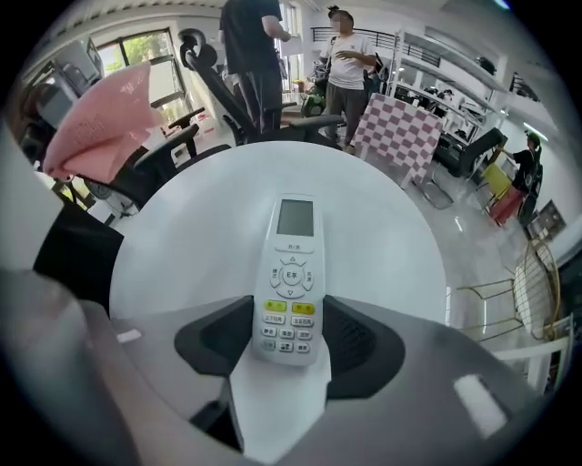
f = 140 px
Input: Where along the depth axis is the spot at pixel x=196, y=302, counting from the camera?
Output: 11.3 centimetres
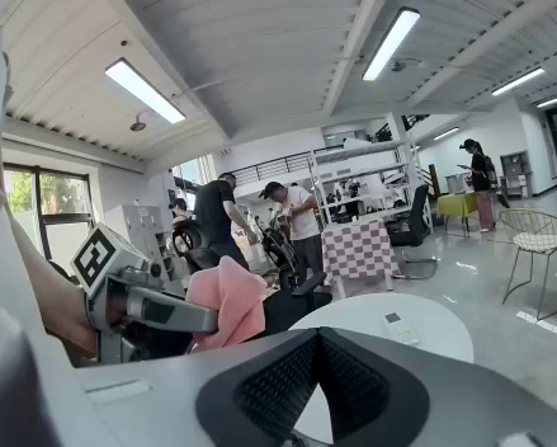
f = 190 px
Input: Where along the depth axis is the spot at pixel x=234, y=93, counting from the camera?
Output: 246.6 centimetres
